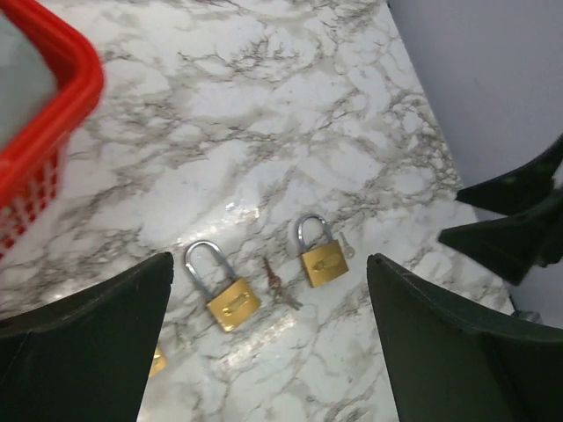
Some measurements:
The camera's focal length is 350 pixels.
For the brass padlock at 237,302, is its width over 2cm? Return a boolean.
True
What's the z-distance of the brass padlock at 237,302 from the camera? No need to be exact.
Around 43cm
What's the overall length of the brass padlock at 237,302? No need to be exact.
Around 11cm
